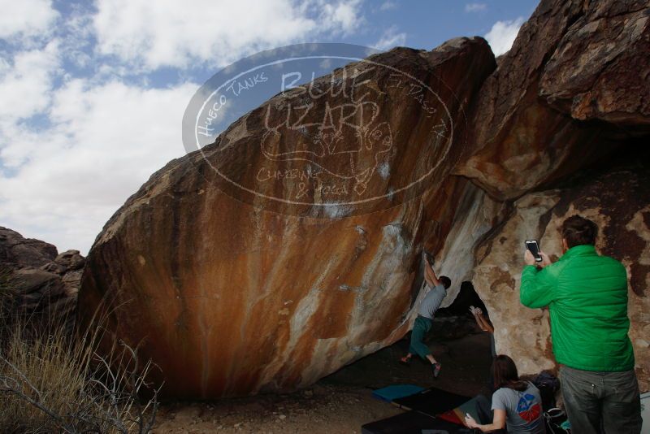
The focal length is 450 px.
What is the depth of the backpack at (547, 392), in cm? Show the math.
Edge pixels: (541, 371), (555, 406)
Actual size ~ 26.7 cm
Size in pixels = sqrt((555 - 541)**2 + (406 - 371)**2) = 38 px
Distance = focal length * actual size / size in pixels = 450 * 26.7 / 38 = 316.2 cm
